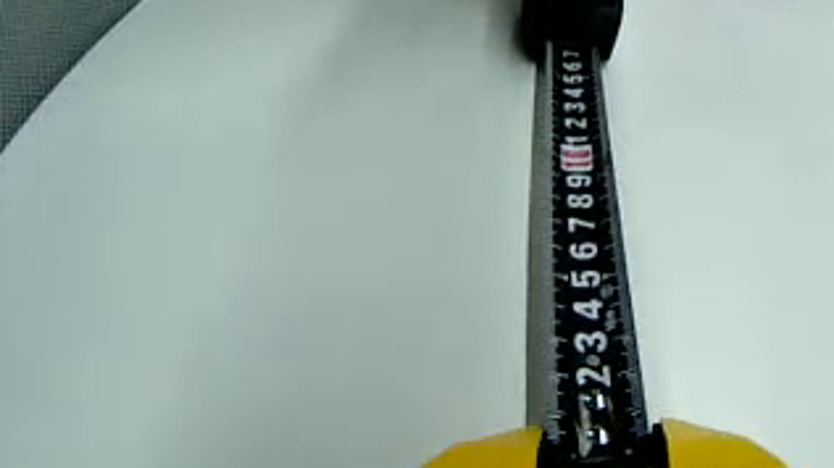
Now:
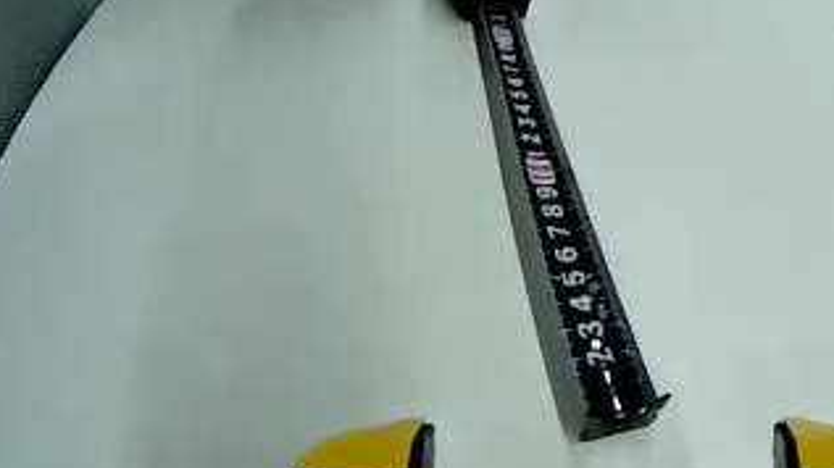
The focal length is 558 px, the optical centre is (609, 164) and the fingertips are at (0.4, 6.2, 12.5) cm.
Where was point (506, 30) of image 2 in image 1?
[578, 65]
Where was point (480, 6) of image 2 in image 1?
[548, 42]
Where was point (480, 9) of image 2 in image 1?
[548, 45]
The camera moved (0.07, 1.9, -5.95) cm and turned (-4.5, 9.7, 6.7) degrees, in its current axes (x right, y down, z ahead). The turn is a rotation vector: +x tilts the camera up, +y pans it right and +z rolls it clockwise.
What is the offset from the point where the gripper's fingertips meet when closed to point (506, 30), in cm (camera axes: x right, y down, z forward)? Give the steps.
In image 1: (578, 65)
Lens distortion: too large to triangulate
Depth ≈ 28.4 cm
Right of the camera ≈ -5.4 cm
Down from the camera ≈ -7.1 cm
Offset = (right, down, depth) − fingertips = (-5.4, -7.1, 28.4) − (0.4, 6.2, 12.5) = (-5.8, -13.3, 15.9) cm
Between the fingers? no
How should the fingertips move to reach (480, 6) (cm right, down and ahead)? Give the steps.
In image 1: (548, 42)
Lens distortion: too large to triangulate
Depth ≈ 29.1 cm
Right of the camera ≈ -7.1 cm
Down from the camera ≈ -8.7 cm
Offset = (right, down, depth) − fingertips = (-7.1, -8.7, 29.1) − (0.4, 6.2, 12.5) = (-7.5, -14.9, 16.6) cm
Between the fingers? no
